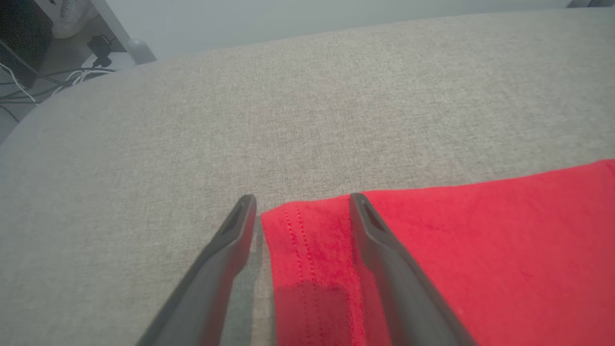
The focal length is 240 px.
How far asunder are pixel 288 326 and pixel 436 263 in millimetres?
69

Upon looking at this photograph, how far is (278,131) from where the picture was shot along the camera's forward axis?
0.162 metres

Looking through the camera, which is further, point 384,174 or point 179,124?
point 179,124

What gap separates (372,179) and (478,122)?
8.3cm

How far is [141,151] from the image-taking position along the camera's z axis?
0.165m

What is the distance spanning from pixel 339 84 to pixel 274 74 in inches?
2.18

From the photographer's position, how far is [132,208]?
143mm

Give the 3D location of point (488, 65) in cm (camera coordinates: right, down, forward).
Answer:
(14.5, -8.0, 18.1)

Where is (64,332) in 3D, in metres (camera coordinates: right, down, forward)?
(-0.122, 0.084, 0.111)

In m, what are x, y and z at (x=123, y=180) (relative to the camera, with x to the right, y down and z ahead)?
(-0.120, 0.009, 0.154)

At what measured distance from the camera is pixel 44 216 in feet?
0.484

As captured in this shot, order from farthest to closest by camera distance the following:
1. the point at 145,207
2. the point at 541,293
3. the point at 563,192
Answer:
the point at 145,207 > the point at 563,192 > the point at 541,293

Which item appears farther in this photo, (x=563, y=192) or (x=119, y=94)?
(x=119, y=94)

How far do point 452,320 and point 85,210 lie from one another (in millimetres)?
197

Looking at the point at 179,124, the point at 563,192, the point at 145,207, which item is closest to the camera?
the point at 563,192

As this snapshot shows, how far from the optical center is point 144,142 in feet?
0.557

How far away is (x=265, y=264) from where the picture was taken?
4.61 inches

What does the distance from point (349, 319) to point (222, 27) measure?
508 mm

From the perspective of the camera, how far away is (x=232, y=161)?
0.501 feet

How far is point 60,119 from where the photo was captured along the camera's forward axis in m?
0.196

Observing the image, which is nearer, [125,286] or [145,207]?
[125,286]

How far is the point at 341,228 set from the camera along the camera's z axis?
115 mm

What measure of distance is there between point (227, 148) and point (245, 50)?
11.8cm
